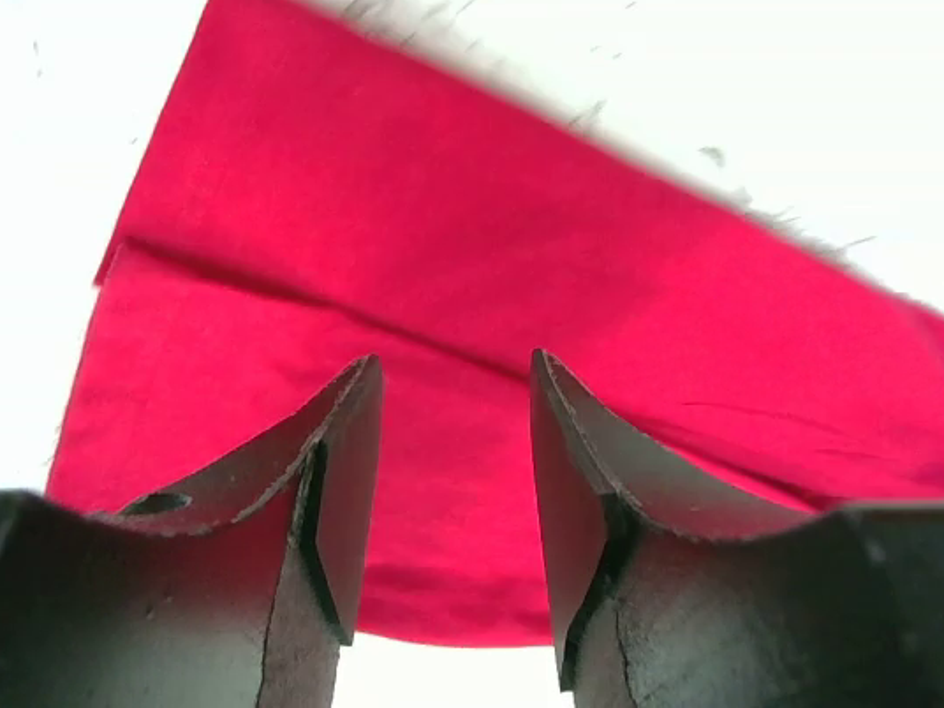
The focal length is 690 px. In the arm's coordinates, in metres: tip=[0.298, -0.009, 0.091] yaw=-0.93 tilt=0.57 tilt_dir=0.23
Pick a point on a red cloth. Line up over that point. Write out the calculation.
Red cloth: pixel (337, 205)
Spot straight below the gripper: (390, 258)
Gap right in the image: about -0.016 m
Gap up in the image: about 0.018 m
Image right, in the arm's axes = (cos(yaw), sin(yaw)) = (cos(-0.93), sin(-0.93)) = (0.598, -0.802)
Image up, in the arm's axes = (-sin(yaw), cos(yaw)) = (0.802, 0.598)
Move = gap right * image right + gap up * image up = -0.016 * (0.598, -0.802) + 0.018 * (0.802, 0.598) = (0.005, 0.024) m
New position = tip + move = (0.298, -0.009) + (0.005, 0.024) = (0.303, 0.015) m
Length of the move = sqrt(0.005^2 + 0.024^2) = 0.025 m
Lined up before the move (within 0.02 m)? 0.025 >= 0.02, so no
